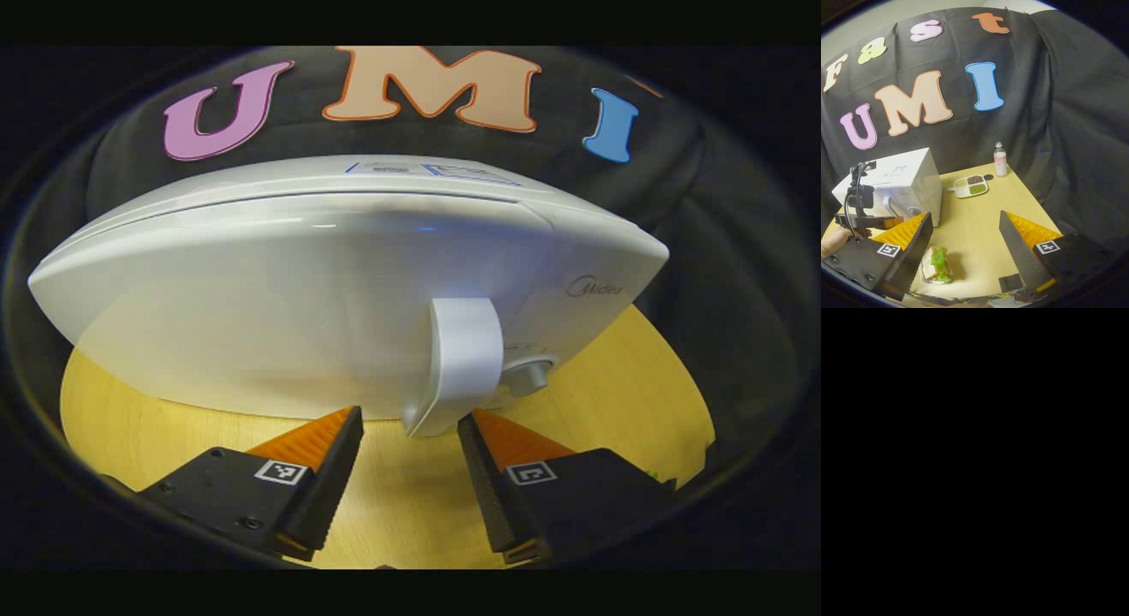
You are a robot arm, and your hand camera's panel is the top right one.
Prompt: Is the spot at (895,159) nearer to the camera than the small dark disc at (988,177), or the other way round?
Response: the spot at (895,159)

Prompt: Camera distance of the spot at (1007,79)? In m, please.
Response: roughly 0.608 meters

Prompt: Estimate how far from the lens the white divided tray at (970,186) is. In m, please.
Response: roughly 0.641 meters

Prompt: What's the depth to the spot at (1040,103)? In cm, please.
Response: roughly 69.2 centimeters

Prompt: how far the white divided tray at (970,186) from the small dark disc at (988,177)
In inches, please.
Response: roughly 4.7 inches

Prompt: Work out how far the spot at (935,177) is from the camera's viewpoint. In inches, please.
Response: roughly 23.2 inches

